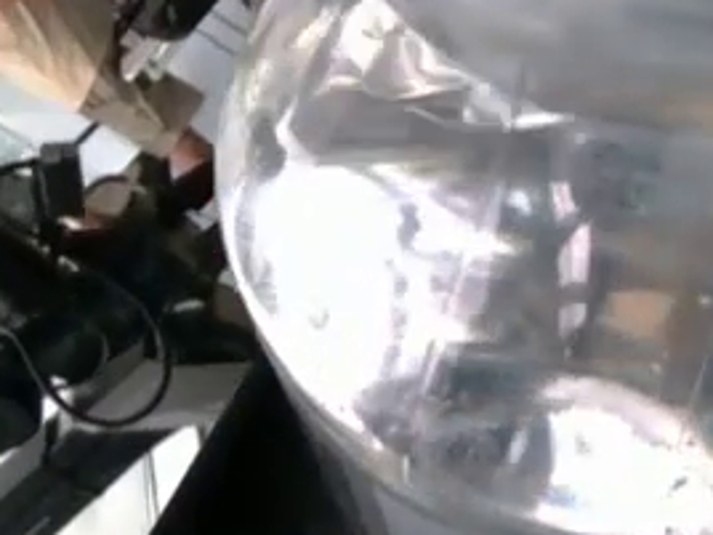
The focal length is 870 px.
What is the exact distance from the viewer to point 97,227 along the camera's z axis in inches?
25.12

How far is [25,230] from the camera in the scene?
640mm

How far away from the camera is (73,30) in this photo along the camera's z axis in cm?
193.3

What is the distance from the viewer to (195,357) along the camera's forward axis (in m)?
0.66
